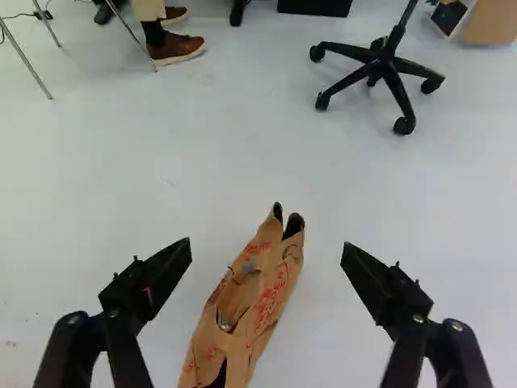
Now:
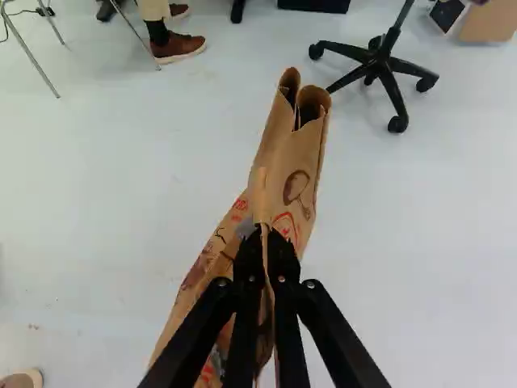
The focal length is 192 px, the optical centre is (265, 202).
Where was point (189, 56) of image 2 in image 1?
[187, 58]
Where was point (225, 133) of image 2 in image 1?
[224, 135]
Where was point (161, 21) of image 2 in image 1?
[157, 22]
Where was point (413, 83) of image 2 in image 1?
[417, 84]
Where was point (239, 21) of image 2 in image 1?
[239, 24]
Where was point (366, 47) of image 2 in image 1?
[368, 48]
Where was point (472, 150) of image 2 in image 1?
[481, 153]
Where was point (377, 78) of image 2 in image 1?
[381, 79]
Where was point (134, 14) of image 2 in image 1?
[131, 17]
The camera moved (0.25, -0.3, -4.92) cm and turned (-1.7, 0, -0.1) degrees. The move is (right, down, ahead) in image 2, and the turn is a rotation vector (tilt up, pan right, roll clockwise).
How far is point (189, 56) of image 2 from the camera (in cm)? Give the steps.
Same point in image 1: (187, 58)
Lens distortion: small
Without the rotation = (187, 58) rotated by (1.7, 0, 0.1) degrees = (185, 49)
Disparity in y = 49 − 56 = -7 px, too small to triangulate
Depth by eye ≈ 108.2 cm
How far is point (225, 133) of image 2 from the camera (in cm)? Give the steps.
Same point in image 1: (224, 135)
Lens distortion: small
Without the rotation = (224, 135) rotated by (1.7, 0, 0.1) degrees = (224, 128)
Disparity in y = 128 − 133 = -5 px, too small to triangulate
Depth by eye ≈ 89.3 cm
